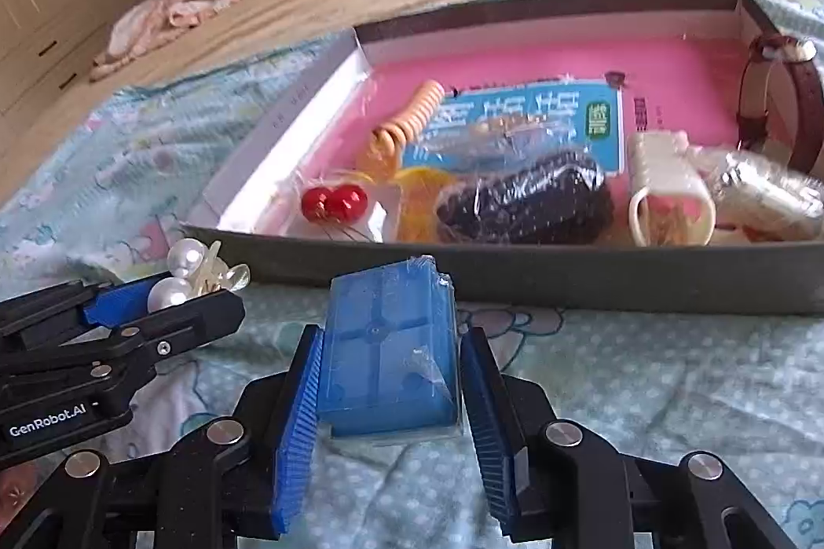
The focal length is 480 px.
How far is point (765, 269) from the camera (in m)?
0.119
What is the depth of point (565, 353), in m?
0.158
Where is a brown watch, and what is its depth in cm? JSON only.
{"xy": [770, 52], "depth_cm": 12.7}
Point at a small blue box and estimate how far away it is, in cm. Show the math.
Location: (390, 338)
Edge pixels: (324, 347), (455, 347)
Span in pixels = 455 - 324 = 131 px
Physical span ~ 3.2 cm
Distance = focal length * physical span / span in pixels = 480 * 3.2 / 131 = 11.7 cm
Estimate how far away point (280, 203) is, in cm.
28.4
